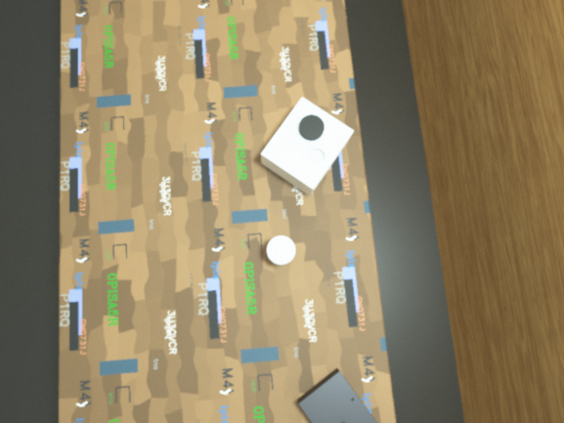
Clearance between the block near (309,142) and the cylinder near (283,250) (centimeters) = 8.6
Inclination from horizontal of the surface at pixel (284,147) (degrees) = 0
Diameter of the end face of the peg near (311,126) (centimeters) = 4.2
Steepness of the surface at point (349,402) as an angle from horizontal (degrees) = 3
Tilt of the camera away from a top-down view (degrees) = 9
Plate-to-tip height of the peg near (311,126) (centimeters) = 1.1
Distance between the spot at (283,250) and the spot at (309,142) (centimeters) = 18.1
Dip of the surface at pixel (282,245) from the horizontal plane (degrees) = 0
